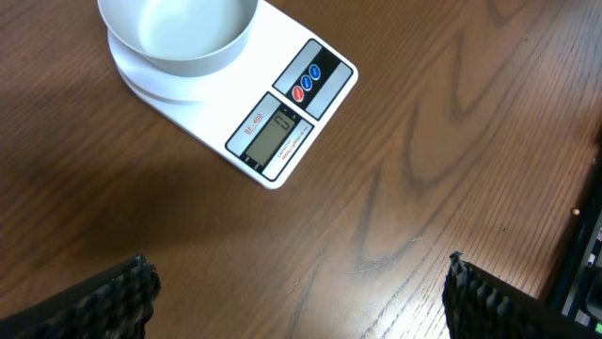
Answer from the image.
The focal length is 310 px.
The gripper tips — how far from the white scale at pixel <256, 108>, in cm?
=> 21.0 cm
